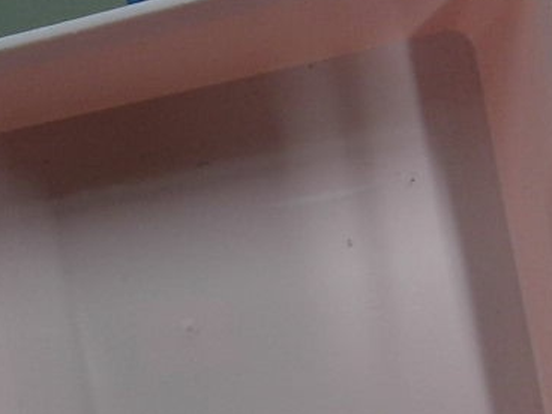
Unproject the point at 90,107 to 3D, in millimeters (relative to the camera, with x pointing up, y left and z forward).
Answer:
(47, 87, 325)

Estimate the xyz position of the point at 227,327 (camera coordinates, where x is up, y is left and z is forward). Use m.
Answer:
(-0.057, 0.023, 0.326)

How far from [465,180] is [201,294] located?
132mm

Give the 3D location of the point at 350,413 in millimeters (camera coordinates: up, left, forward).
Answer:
(-95, -34, 319)

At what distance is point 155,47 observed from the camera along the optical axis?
0.259m

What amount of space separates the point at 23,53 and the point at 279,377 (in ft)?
0.593

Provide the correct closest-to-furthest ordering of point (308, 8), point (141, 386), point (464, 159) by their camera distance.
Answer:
point (308, 8) < point (464, 159) < point (141, 386)

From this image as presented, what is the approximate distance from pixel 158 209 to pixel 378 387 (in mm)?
132

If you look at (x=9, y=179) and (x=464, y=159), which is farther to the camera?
(x=9, y=179)

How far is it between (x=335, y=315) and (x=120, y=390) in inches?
4.36

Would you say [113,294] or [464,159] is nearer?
[464,159]

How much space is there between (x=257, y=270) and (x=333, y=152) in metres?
0.065

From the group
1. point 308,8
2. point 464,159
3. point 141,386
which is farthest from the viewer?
point 141,386

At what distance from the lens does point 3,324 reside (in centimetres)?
34.1

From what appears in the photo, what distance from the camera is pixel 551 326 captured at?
279 mm

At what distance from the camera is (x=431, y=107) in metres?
0.312

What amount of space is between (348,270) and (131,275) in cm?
10.4

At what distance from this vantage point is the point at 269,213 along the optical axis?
0.322 meters

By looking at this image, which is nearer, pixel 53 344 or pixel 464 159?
pixel 464 159

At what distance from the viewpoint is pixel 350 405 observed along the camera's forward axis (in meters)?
0.319

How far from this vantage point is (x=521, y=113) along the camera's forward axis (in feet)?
0.869

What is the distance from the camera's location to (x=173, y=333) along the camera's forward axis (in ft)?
1.081

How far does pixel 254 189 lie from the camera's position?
12.72 inches
